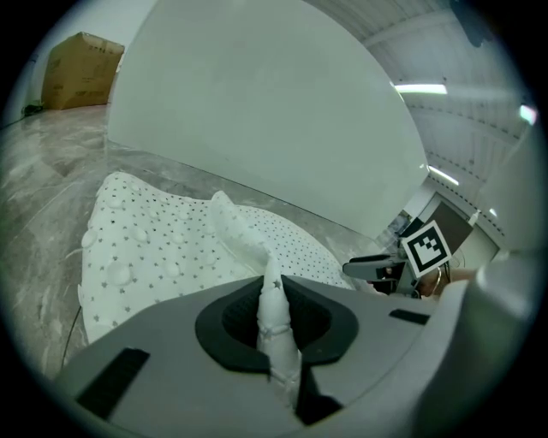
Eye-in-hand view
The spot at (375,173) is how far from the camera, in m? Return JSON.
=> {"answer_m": 0.401}
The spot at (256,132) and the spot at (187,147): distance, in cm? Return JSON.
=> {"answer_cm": 17.9}
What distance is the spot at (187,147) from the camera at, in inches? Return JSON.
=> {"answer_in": 10.7}
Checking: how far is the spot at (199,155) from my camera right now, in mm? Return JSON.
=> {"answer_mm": 290}
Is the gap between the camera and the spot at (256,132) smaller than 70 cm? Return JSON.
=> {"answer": true}
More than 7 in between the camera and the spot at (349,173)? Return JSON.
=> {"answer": true}
